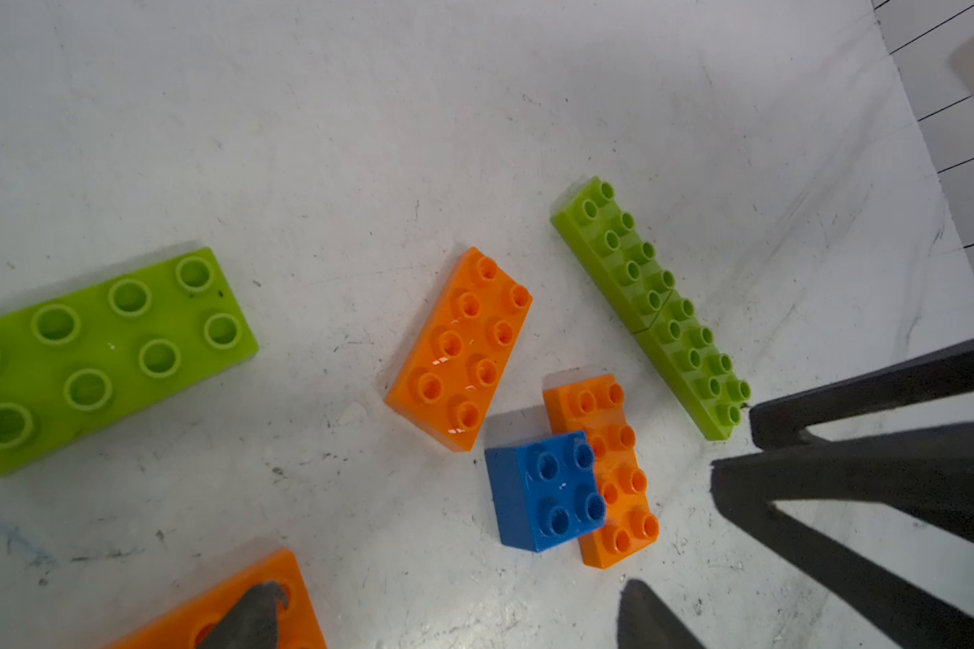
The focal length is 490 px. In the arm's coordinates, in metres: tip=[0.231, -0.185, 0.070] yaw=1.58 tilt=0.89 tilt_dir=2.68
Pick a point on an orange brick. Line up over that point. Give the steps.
Orange brick: pixel (450, 375)
Going straight down, the gripper lands at: (328, 560)
Error right in the picture ≈ 0.035 m
Error up in the picture ≈ 0.053 m
Picture right, in the arm's axes = (cos(yaw), sin(yaw)) = (cos(1.58), sin(1.58)) = (-0.009, 1.000)
Picture up, in the arm's axes = (-sin(yaw), cos(yaw)) = (-1.000, -0.009)
Move = error right * picture right + error up * picture up = 0.035 * (-0.009, 1.000) + 0.053 * (-1.000, -0.009) = (-0.053, 0.035) m
New position = tip + move = (0.231, -0.185) + (-0.053, 0.035) = (0.178, -0.150) m
Distance to move = sqrt((-0.053)^2 + 0.035^2) = 0.064 m
Already lined up (within 0.02 m)? 0.064 >= 0.02, so no
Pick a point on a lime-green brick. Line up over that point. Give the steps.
Lime-green brick: pixel (68, 363)
Going straight down, the gripper lands at: (328, 560)
Error right in the picture ≈ -0.070 m
Error up in the picture ≈ 0.046 m
Picture right, in the arm's axes = (cos(yaw), sin(yaw)) = (cos(1.58), sin(1.58)) = (-0.009, 1.000)
Picture up, in the arm's axes = (-sin(yaw), cos(yaw)) = (-1.000, -0.009)
Move = error right * picture right + error up * picture up = -0.070 * (-0.009, 1.000) + 0.046 * (-1.000, -0.009) = (-0.045, -0.070) m
New position = tip + move = (0.231, -0.185) + (-0.045, -0.070) = (0.186, -0.255) m
Distance to move = sqrt((-0.045)^2 + (-0.070)^2) = 0.083 m
Already lined up (within 0.02 m)? 0.083 >= 0.02, so no
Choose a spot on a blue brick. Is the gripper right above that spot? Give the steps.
Blue brick: pixel (547, 499)
Going straight down, the gripper lands at: (328, 560)
Error right in the picture ≈ 0.066 m
Error up in the picture ≈ 0.015 m
Picture right, in the arm's axes = (cos(yaw), sin(yaw)) = (cos(1.58), sin(1.58)) = (-0.009, 1.000)
Picture up, in the arm's axes = (-sin(yaw), cos(yaw)) = (-1.000, -0.009)
Move = error right * picture right + error up * picture up = 0.066 * (-0.009, 1.000) + 0.015 * (-1.000, -0.009) = (-0.016, 0.066) m
New position = tip + move = (0.231, -0.185) + (-0.016, 0.066) = (0.215, -0.119) m
Distance to move = sqrt((-0.016)^2 + 0.066^2) = 0.068 m
Lined up (within 0.02 m)? 0.068 >= 0.02, so no
